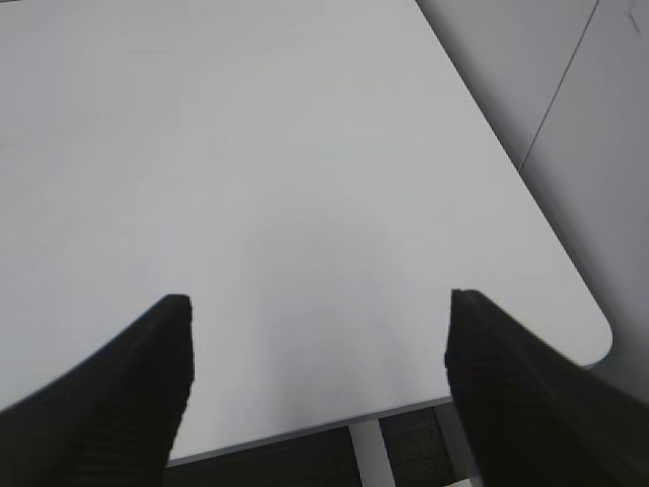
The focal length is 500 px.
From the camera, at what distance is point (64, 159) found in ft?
1.49

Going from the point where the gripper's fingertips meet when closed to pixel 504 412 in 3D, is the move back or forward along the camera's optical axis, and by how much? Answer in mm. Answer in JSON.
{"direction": "back", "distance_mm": 31}

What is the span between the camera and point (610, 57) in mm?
359

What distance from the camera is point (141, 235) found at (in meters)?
0.41

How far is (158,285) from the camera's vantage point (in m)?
0.38

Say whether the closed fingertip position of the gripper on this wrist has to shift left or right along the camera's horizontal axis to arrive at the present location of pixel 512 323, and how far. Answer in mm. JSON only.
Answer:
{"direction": "right", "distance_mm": 38}

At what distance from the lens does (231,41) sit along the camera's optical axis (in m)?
0.57

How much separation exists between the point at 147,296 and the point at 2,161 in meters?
0.20

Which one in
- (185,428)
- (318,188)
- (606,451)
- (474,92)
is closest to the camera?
(606,451)

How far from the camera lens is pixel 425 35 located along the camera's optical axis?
23.58 inches

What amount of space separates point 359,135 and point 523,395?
16.68 inches

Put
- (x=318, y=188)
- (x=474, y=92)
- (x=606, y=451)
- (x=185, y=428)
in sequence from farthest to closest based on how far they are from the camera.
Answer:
(x=474, y=92), (x=318, y=188), (x=185, y=428), (x=606, y=451)

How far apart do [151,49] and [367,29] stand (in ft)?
0.82

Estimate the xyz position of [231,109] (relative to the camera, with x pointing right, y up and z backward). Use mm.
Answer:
(-96, 118, -504)

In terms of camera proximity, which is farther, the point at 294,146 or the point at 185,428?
the point at 294,146

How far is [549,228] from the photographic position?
425 millimetres

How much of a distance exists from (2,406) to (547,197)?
458 millimetres

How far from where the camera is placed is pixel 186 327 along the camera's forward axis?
0.11 m

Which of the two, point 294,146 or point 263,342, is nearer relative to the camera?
point 263,342

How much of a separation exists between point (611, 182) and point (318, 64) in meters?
0.32

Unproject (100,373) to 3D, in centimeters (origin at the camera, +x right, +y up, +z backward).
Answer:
(-3.8, -2.5, -8.4)

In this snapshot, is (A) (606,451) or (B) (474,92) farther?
(B) (474,92)

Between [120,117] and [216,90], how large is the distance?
0.323 ft

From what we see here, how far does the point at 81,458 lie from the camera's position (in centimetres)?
6.9

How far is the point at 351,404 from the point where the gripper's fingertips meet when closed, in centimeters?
23.3

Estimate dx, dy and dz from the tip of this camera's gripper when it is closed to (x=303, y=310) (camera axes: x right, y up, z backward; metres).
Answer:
(-0.016, -0.039, -0.252)

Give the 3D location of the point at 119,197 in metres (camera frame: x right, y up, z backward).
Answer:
(-0.179, 0.024, -0.430)
